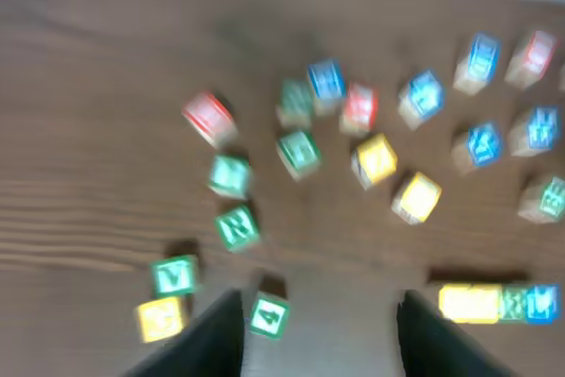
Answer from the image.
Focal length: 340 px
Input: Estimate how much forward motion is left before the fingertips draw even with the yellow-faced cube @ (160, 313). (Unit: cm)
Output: 13.4 cm
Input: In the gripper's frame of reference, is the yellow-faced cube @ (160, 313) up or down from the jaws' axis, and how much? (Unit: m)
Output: down: 0.144 m
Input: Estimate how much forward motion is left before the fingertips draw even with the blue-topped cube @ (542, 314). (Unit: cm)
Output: 17.0 cm
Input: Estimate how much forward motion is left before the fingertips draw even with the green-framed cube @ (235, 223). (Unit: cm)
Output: 18.6 cm
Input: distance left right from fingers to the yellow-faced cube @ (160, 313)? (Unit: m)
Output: left: 0.129 m
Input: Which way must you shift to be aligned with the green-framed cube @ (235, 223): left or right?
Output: left
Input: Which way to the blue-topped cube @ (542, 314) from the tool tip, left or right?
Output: right
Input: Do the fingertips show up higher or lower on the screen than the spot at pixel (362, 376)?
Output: higher
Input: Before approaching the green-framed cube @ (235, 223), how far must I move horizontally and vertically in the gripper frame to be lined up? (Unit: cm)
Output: left: 7.2 cm, then down: 8.9 cm
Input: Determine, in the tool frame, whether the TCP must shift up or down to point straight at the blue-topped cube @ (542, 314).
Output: down
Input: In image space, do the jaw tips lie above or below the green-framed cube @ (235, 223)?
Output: below
